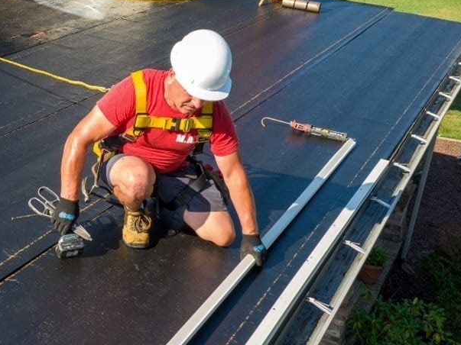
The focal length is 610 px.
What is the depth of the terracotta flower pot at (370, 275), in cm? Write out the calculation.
Endpoints: (375, 266), (366, 284)
Actual size ≈ 22.7 cm
Size in pixels = √((375 − 366)² + (284 − 266)²) = 20 px
Distance from the camera = focal length × actual size / size in pixels = 610 × 22.7 / 20 = 692.4 cm
